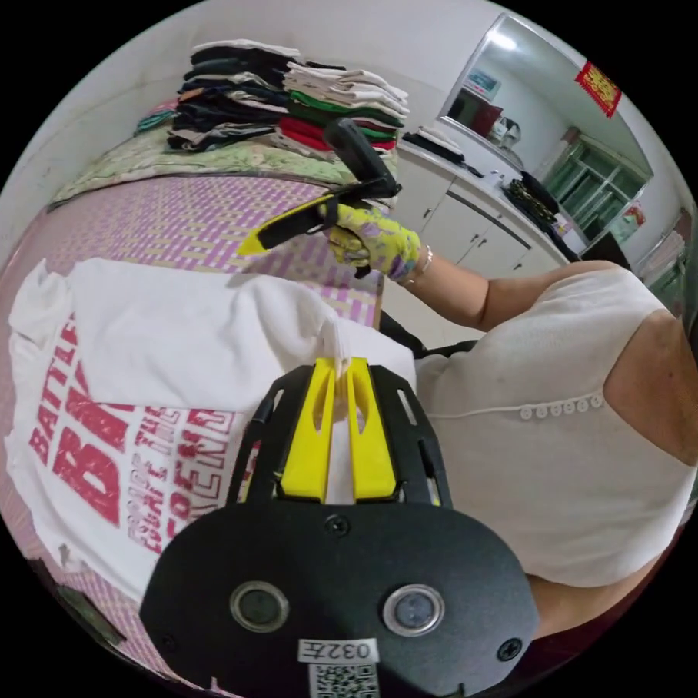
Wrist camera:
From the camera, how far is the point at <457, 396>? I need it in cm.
25.4 cm.

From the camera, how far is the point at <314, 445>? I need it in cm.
7.3 cm.

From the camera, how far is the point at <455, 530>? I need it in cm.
4.2 cm.

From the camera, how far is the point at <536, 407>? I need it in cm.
15.8 cm.

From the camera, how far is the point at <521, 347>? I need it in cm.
20.3 cm.

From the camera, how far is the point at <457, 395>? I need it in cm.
25.4 cm.

